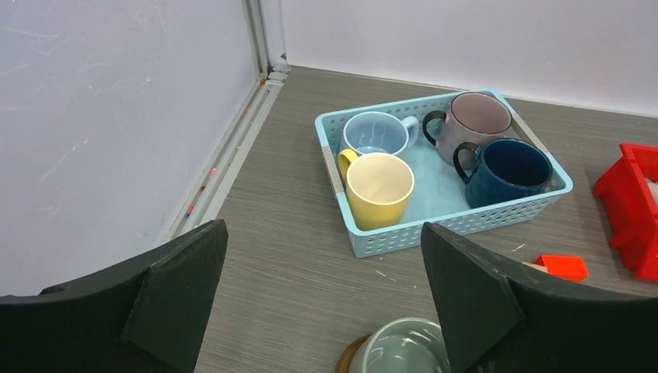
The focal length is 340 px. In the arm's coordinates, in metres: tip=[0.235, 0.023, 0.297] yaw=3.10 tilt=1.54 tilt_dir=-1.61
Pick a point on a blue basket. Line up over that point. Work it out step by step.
Blue basket: at (437, 202)
Spot straight below the gripper: (327, 361)
Gap right in the image ≈ 0.164 m
Gap up in the image ≈ 0.212 m
Image right, in the arm's axes = (cos(yaw), sin(yaw)) = (cos(3.10), sin(3.10)) = (-0.999, 0.042)
Image up, in the arm's axes = (-sin(yaw), cos(yaw)) = (-0.042, -0.999)
Move = gap right · image right + gap up · image up = 0.164 · (-0.999, 0.042) + 0.212 · (-0.042, -0.999) = (-0.173, -0.205) m
New position = tip + move = (0.235, 0.023) + (-0.173, -0.205) = (0.062, -0.182) m
Length of the move = √((-0.173)² + (-0.205)²) = 0.268 m
Lined up before moving (within 0.02 m)? 0.268 ≥ 0.02, so no
